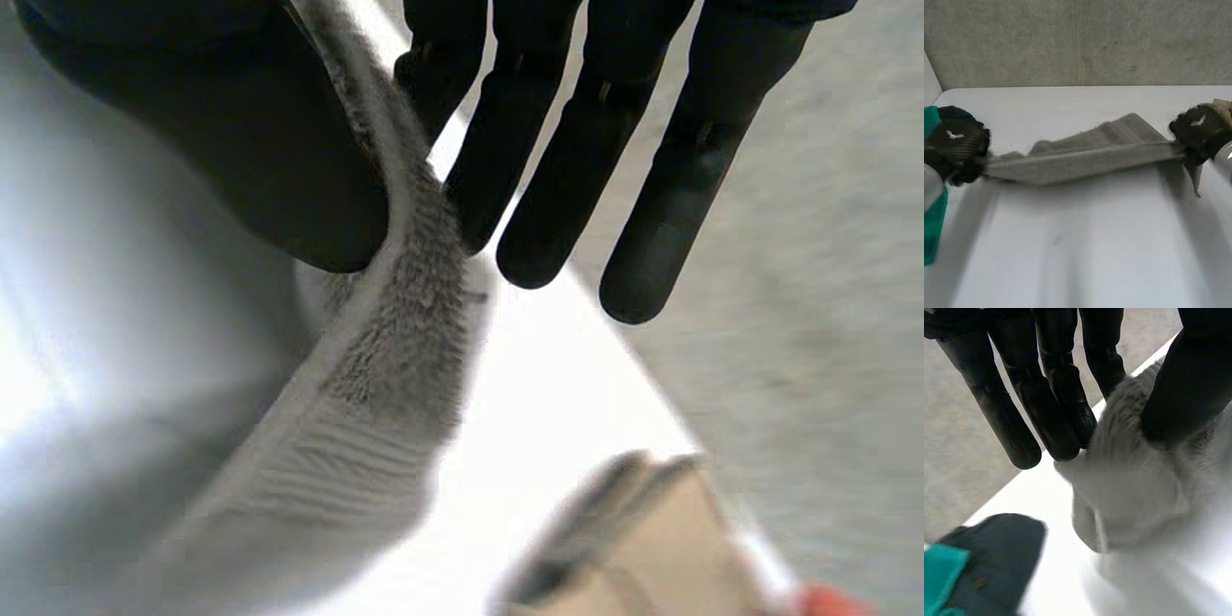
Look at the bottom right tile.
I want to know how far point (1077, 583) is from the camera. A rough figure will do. 29 cm
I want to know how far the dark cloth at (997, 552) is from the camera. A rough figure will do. 35 cm
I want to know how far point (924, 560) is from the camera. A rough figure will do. 34 cm
